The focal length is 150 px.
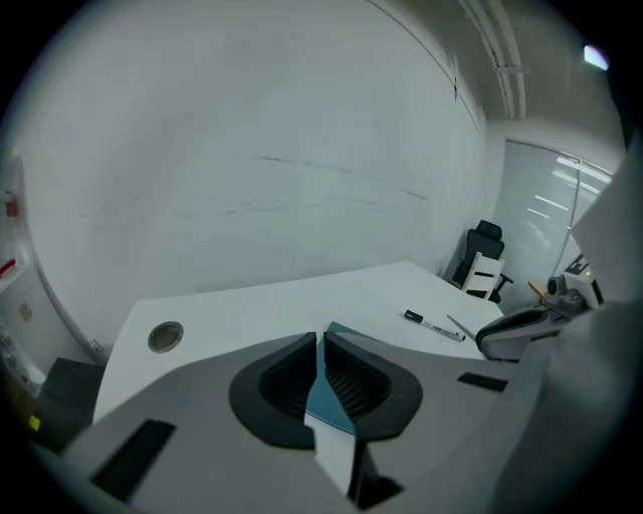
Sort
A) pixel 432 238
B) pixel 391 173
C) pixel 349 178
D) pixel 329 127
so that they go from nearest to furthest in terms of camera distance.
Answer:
pixel 329 127, pixel 349 178, pixel 391 173, pixel 432 238

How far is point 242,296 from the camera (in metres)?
0.300

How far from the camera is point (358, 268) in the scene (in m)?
0.773

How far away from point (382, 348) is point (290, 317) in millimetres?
224

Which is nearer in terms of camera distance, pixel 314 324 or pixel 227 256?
pixel 314 324

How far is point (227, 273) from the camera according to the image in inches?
18.94

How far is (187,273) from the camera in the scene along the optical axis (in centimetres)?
41.2

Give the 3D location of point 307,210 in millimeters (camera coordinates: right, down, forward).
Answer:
(-47, -171, 533)

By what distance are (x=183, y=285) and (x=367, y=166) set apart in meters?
0.841

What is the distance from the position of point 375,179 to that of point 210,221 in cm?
66.3

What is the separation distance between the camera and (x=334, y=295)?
0.349 m

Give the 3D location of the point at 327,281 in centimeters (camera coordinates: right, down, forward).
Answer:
(1.6, 6.5, 39.9)

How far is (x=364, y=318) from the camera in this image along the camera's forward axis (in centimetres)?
29.0

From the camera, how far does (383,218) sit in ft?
2.371

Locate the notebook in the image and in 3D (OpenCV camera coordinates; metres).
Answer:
[327, 397], at (0.008, 0.178, 0.152)

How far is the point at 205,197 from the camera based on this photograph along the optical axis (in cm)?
36.6

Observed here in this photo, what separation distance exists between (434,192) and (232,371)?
1.271 metres
